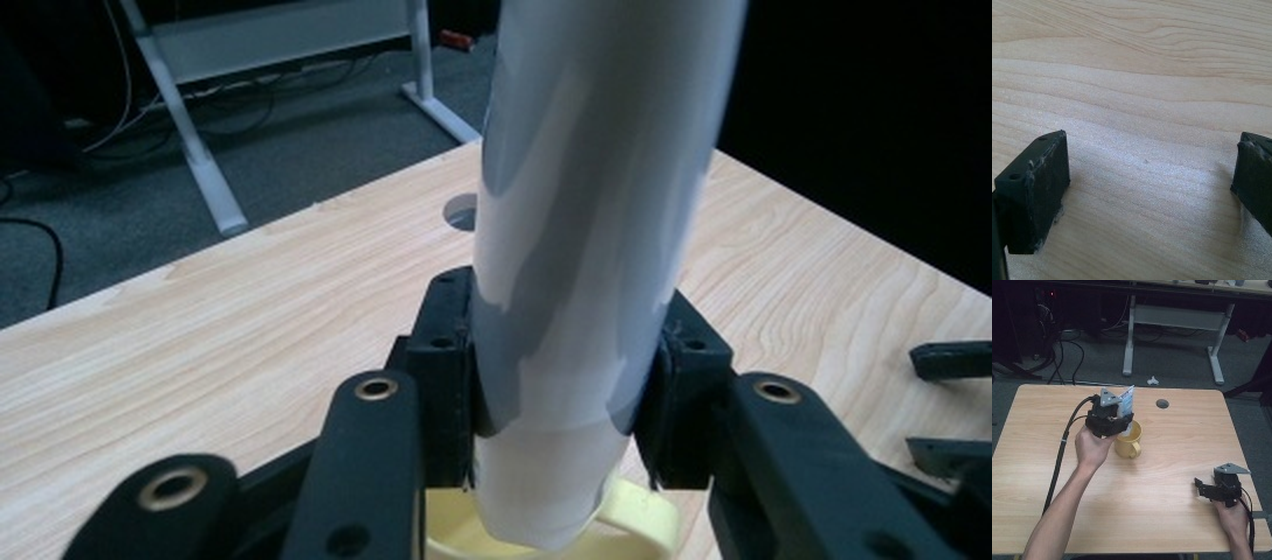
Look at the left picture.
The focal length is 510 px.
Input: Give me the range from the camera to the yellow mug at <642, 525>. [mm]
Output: 174
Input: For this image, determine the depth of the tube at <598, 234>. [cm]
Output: 5.9
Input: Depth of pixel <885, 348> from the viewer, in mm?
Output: 341
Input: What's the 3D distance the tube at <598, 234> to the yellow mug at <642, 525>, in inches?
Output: 6.0
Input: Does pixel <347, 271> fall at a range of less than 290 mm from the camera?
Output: No
